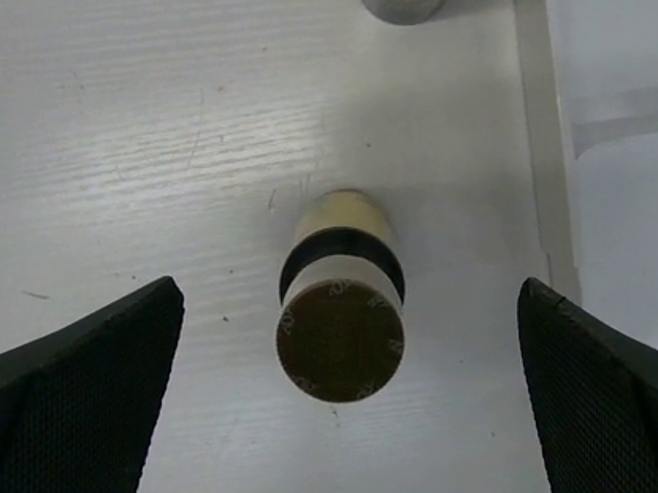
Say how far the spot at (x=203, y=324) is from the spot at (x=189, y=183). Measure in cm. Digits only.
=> 6.4
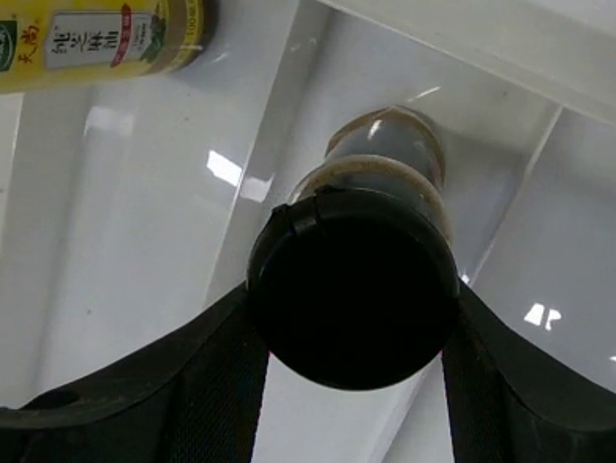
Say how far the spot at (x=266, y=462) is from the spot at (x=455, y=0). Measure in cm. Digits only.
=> 20.8
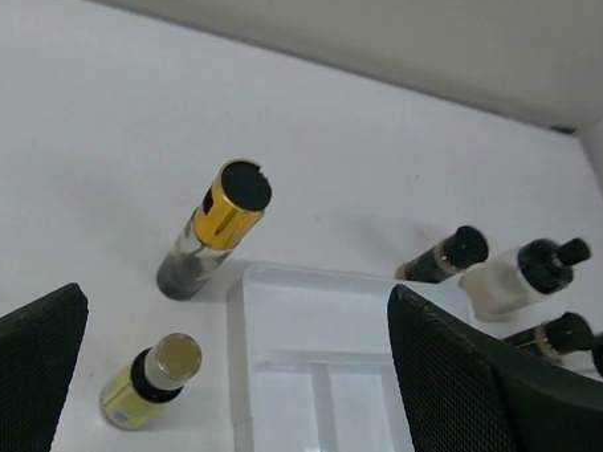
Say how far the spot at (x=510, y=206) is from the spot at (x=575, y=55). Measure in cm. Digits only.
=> 25.5
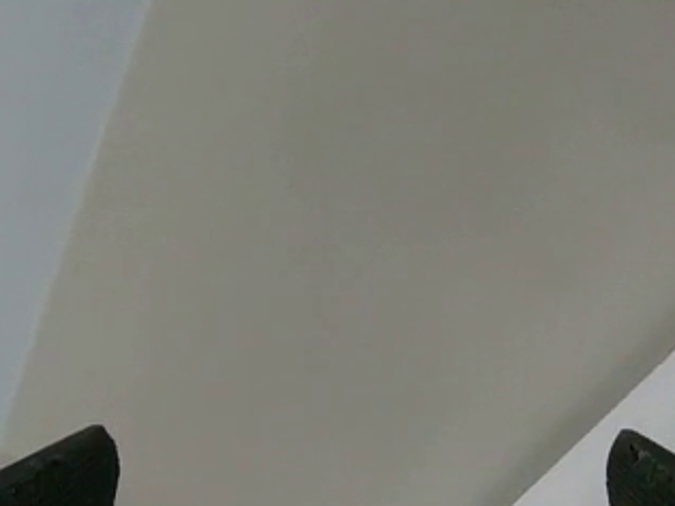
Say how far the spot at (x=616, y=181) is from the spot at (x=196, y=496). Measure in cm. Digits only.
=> 62.3
